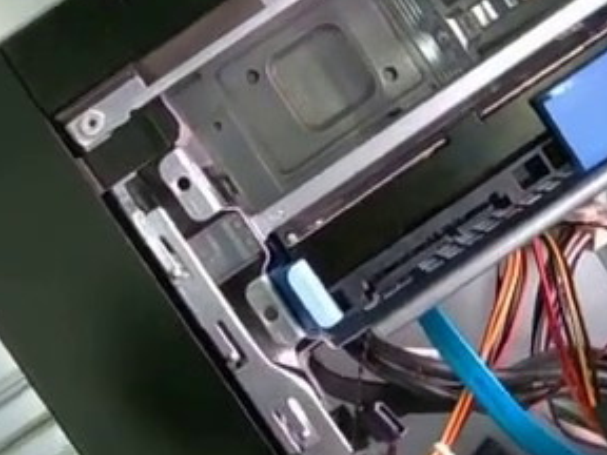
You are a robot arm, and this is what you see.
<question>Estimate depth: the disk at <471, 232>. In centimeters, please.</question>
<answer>Roughly 20.4 cm.</answer>
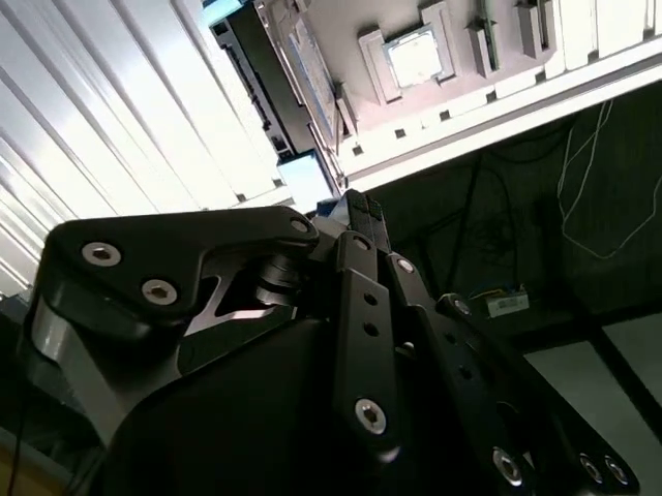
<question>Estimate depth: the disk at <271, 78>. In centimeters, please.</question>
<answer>Roughly 18.1 cm.</answer>
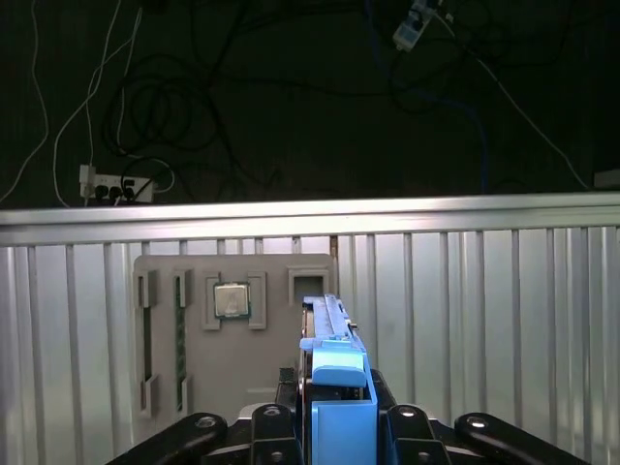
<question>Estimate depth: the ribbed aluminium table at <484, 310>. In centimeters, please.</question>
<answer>Roughly 41.6 cm.</answer>
